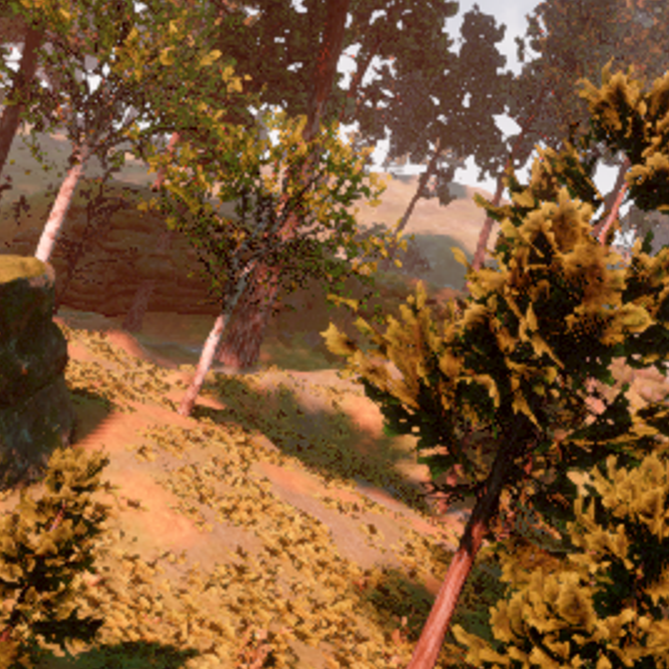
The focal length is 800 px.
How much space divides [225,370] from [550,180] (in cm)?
1733

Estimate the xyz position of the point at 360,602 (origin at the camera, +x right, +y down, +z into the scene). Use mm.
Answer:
(802, 6404, 20458)

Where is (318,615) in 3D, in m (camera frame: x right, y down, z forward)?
(-0.20, 6.15, 18.94)

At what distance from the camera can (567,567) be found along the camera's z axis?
14.5m

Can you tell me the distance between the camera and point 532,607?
9.24 meters

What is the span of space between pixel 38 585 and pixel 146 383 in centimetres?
1763

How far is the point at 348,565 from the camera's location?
2170cm

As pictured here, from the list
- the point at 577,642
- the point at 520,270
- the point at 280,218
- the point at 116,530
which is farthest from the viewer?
the point at 280,218

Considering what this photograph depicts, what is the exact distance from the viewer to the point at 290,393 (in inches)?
1450

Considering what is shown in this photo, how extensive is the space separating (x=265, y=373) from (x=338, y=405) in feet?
12.7

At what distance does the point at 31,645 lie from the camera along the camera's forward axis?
14.3m

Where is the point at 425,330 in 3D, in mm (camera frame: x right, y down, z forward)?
(1716, -133, 14396)

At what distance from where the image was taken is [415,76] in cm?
6599

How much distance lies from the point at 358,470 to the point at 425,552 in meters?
9.16

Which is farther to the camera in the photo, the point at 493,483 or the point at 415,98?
the point at 415,98

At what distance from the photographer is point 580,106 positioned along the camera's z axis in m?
59.2

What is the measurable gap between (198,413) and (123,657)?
1271 cm

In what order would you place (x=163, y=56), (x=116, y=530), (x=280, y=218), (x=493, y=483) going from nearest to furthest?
(x=493, y=483), (x=116, y=530), (x=280, y=218), (x=163, y=56)

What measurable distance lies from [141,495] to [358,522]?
6540mm

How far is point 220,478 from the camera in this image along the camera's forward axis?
22.8 metres

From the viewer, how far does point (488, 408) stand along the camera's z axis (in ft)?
52.0

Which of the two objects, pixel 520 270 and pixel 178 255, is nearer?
pixel 520 270

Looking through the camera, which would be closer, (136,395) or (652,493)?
(652,493)
